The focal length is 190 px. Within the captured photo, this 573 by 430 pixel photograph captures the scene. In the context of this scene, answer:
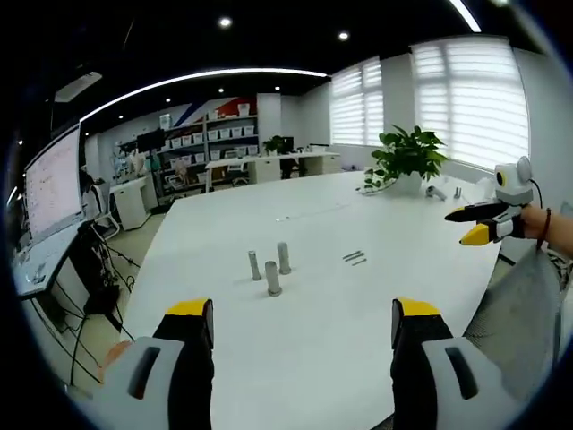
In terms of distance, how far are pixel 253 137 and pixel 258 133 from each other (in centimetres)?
18.9

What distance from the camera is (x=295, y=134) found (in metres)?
5.451

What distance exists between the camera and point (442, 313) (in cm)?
22.8

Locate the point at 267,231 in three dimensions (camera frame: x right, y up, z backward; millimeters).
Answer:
(-95, -37, -553)

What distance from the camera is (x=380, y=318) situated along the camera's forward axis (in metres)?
0.252

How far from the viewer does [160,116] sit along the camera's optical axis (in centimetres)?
362.9

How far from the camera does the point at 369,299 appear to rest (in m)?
0.293

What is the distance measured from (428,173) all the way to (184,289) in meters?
1.075

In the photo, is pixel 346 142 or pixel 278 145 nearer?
pixel 278 145

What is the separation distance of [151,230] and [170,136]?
10.406 feet

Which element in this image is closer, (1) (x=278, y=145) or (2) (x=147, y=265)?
(2) (x=147, y=265)

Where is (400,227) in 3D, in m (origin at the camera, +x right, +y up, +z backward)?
(0.316, -0.029, -0.534)

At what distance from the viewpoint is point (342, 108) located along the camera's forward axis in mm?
3670

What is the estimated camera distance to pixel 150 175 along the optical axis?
2.882 meters

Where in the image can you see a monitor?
[54, 183]

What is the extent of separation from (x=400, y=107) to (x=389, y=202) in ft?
8.367

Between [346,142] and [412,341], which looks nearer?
[412,341]

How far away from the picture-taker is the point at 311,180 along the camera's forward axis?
46.71 inches
